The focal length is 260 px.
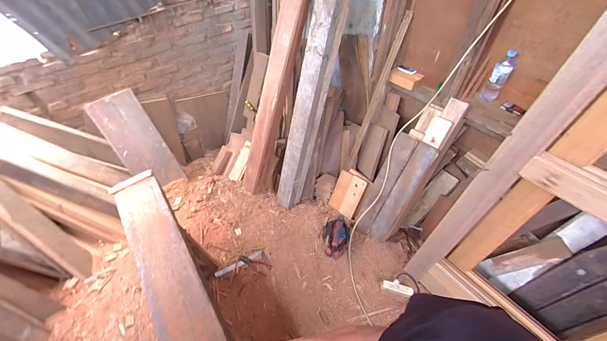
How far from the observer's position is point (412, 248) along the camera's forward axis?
1.56 metres

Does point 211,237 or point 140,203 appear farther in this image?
point 211,237

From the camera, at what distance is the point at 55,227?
1263 mm

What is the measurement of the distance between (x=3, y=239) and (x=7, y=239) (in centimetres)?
1.3

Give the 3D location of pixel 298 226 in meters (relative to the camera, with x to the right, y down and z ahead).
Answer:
(-0.034, 0.368, 1.707)

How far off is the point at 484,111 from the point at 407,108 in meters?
0.45

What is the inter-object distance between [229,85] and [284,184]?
999 millimetres

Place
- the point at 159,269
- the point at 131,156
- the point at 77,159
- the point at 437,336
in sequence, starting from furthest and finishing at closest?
the point at 131,156 → the point at 77,159 → the point at 159,269 → the point at 437,336

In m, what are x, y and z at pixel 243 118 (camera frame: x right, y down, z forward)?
(-0.506, -0.434, 2.164)

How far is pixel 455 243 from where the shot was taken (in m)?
1.19

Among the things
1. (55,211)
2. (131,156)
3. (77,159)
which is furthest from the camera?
(131,156)

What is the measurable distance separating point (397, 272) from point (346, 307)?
1.182ft

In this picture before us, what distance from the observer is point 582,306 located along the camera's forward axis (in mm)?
1104

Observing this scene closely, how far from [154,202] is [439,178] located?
153.9 cm

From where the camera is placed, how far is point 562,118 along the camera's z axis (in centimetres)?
72.1

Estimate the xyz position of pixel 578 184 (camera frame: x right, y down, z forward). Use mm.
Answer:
(823, 41, 774)

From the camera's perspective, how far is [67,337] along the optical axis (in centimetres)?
105.4

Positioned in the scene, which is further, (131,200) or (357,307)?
(357,307)

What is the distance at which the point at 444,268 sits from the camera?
1272mm

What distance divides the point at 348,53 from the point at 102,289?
1.87m

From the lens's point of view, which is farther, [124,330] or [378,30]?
[378,30]

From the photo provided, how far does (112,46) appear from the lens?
1507 millimetres

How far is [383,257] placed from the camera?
1.53 m
